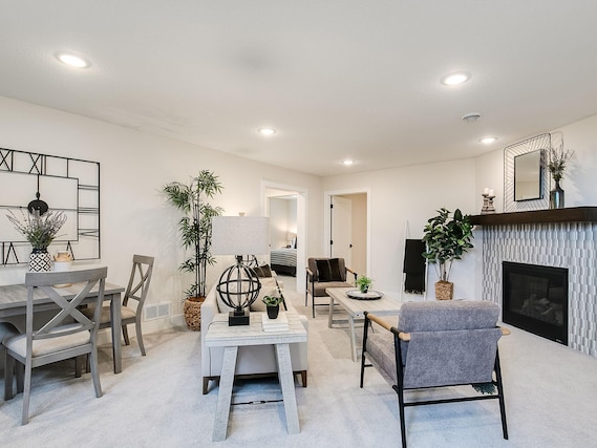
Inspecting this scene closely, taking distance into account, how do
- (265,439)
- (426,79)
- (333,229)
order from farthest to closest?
(333,229)
(426,79)
(265,439)

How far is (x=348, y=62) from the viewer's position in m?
2.25

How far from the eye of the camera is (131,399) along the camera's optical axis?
239cm

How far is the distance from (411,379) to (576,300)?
2725mm

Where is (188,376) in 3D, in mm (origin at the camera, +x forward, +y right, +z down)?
(2768, -929, 1284)

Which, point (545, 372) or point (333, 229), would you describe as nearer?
point (545, 372)

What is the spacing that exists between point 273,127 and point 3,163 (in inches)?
98.0

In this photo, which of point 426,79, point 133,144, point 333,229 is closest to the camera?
point 426,79

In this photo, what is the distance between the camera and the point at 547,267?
149 inches

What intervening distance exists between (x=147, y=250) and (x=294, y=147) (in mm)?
2288

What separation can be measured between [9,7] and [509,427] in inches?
149

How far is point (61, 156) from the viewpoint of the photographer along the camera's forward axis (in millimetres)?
3236

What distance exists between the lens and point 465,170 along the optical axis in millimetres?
5181

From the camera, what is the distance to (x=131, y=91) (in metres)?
2.77

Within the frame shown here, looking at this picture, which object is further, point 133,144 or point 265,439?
point 133,144

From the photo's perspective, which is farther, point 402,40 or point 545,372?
point 545,372

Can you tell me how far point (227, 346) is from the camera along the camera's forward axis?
202 cm

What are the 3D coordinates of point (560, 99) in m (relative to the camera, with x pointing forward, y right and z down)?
(2.84, 2.29, -1.09)

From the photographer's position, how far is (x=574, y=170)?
3485 mm

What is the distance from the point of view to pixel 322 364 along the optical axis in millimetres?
3012

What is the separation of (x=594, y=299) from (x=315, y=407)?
3076 millimetres

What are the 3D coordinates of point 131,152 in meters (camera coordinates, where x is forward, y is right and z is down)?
(3.79, -1.92, -0.82)

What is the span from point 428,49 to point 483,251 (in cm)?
379
